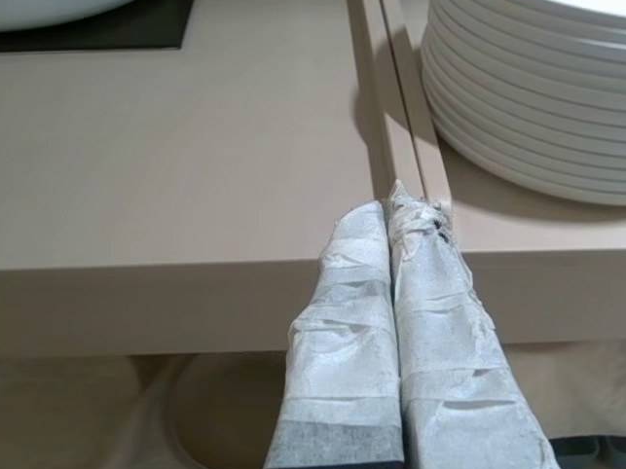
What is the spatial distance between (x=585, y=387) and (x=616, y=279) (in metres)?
0.305

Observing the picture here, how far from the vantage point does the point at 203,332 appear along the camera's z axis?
0.410 m

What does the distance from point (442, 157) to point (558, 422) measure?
0.424 meters

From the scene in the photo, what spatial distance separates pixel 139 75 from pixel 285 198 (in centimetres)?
20.3

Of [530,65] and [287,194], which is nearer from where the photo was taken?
[530,65]

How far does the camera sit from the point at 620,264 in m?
0.363

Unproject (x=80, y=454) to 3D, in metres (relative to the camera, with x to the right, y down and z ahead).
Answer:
(-0.268, 0.255, 0.721)

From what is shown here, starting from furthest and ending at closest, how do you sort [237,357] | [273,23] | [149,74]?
[237,357]
[273,23]
[149,74]

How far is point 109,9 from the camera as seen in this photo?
1.937ft

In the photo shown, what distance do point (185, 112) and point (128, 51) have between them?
0.385ft

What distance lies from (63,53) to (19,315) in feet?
0.863

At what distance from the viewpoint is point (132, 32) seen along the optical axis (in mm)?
563

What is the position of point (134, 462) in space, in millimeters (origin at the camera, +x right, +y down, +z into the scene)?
(-202, 260, 708)

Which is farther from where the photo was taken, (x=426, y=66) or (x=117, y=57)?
(x=117, y=57)

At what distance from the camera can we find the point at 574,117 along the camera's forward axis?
1.109 feet

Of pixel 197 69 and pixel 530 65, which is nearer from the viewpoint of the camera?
pixel 530 65

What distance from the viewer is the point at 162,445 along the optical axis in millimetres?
713

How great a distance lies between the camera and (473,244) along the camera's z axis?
0.355 meters

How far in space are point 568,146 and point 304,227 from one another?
160 mm

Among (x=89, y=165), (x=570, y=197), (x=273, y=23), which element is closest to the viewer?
(x=570, y=197)

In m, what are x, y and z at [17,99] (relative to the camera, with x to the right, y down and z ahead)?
(-0.229, -0.105, 0.494)

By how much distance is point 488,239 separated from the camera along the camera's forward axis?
0.360 m

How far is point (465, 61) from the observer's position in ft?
1.220
